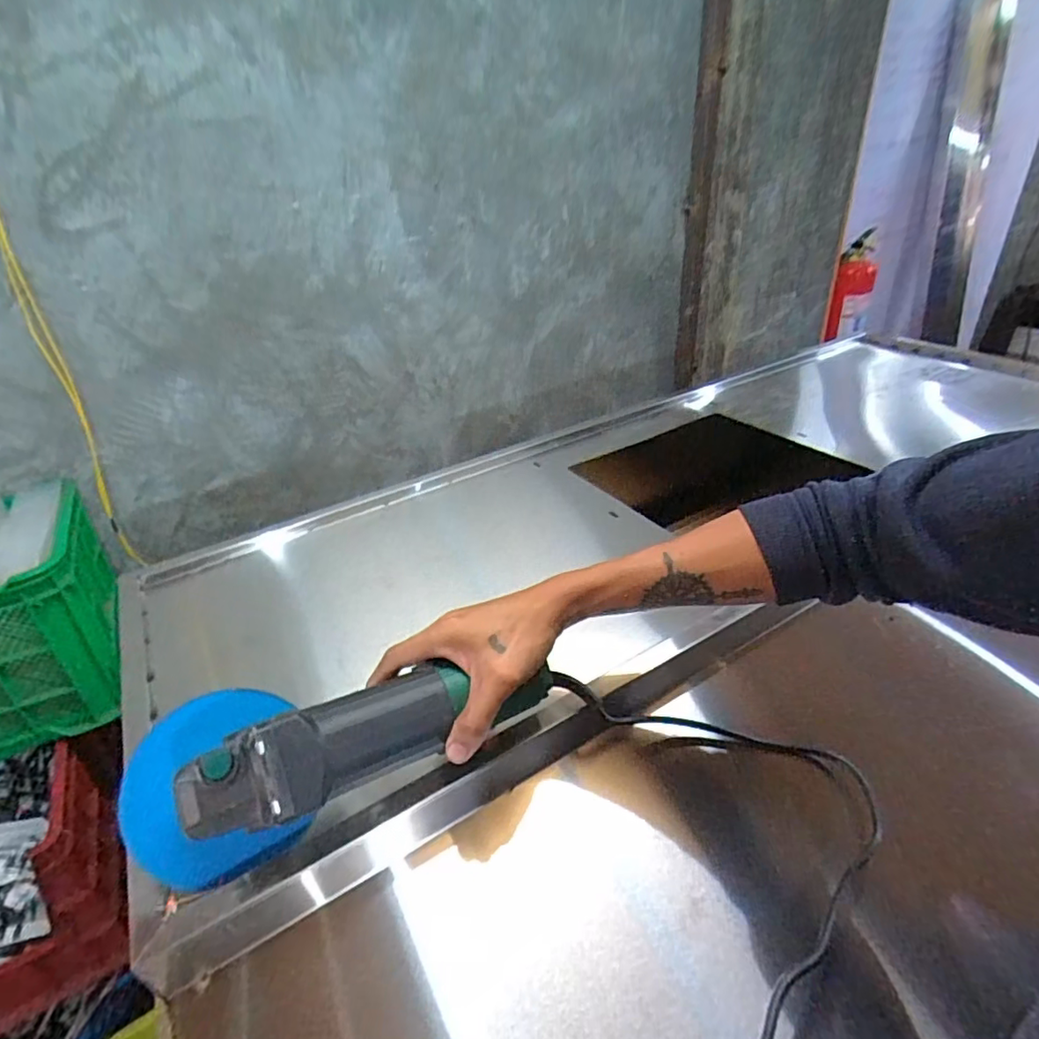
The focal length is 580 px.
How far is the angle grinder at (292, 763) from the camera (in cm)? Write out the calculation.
Edges: (130, 859), (448, 662)
Actual size ~ 26.4 cm
Size in the image = sqrt((448 - 130)**2 + (859 - 662)**2) = 374 px
Depth = focal length * actual size / size in the image = 580 * 26.4 / 374 = 40.9 cm
